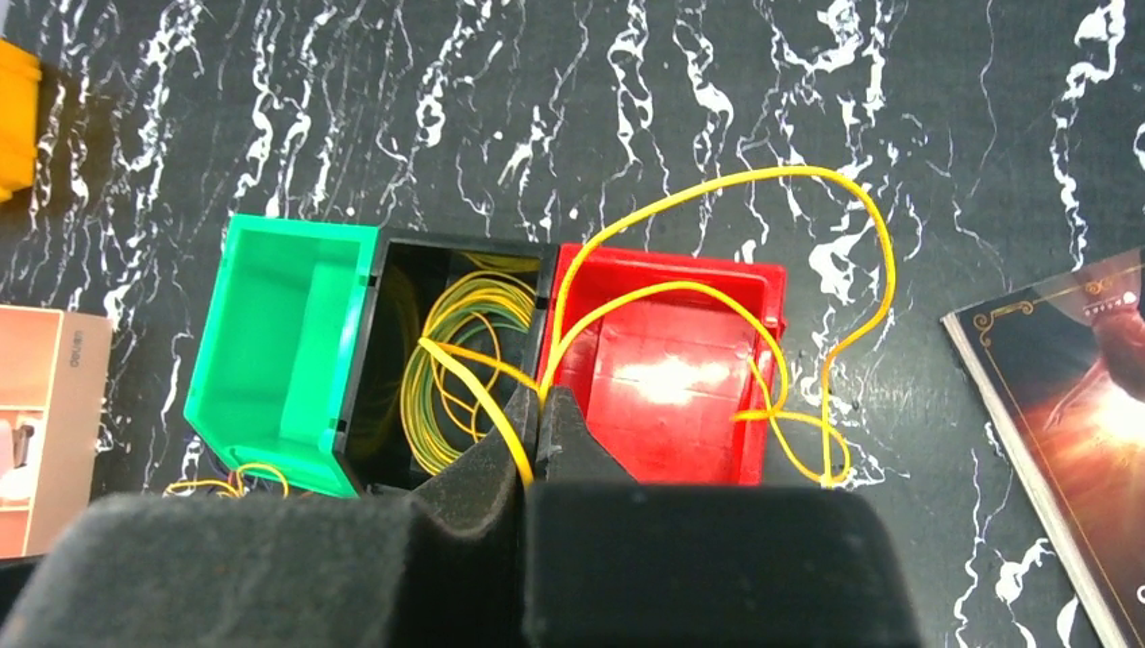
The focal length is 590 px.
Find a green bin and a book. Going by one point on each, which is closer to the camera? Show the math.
Green bin: pixel (276, 367), depth ≈ 43.9 cm
Book: pixel (1047, 340), depth ≈ 30.7 cm
Comparison: 30.7 < 43.9
Closer to the camera: book
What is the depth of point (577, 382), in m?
0.370
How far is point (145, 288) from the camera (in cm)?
52.4
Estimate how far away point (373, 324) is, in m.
0.354
